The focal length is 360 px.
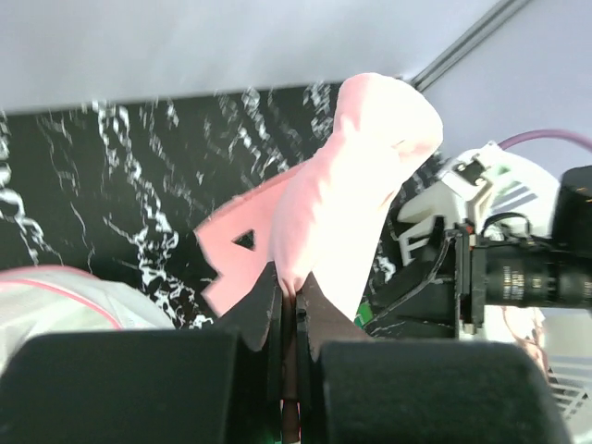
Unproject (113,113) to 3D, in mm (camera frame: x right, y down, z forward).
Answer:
(-248, -151, 481)

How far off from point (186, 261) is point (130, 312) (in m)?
0.128

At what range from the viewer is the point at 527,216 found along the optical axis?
65.7cm

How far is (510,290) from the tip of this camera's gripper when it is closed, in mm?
240

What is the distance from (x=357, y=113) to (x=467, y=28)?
739 mm

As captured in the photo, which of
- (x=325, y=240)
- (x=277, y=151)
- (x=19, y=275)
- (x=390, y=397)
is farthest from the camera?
(x=277, y=151)

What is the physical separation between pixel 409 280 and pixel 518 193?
0.410 metres

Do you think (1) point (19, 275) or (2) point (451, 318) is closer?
(2) point (451, 318)

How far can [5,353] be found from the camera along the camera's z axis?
31.5 centimetres

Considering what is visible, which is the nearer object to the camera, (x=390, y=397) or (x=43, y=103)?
(x=390, y=397)

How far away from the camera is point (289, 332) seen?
9.9cm

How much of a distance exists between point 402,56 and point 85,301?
684 mm

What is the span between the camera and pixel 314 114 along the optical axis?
25.16 inches

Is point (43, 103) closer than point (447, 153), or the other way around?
point (43, 103)

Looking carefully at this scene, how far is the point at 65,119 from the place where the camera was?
452 mm

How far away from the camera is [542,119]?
0.658 metres

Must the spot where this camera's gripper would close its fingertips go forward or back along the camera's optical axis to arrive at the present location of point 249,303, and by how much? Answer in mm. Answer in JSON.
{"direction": "back", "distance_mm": 50}

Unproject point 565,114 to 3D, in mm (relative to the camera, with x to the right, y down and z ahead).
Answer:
(473, -196, 628)

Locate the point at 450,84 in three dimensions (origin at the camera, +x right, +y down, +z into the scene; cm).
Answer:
(33.4, -30.6, 77.8)

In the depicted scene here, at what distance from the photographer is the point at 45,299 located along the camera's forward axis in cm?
33.8

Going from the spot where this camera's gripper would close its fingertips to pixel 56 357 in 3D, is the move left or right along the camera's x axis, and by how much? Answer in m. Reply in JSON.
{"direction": "left", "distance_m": 0.020}

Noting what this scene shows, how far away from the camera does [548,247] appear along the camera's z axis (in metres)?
0.301

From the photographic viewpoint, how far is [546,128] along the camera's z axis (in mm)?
658

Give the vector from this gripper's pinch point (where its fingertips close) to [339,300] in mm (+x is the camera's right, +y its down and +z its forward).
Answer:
(20, 12, 0)

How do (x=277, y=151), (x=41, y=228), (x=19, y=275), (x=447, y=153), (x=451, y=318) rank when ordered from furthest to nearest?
(x=447, y=153), (x=277, y=151), (x=41, y=228), (x=19, y=275), (x=451, y=318)

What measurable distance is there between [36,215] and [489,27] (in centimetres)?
79.8

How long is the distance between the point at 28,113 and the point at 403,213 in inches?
22.13
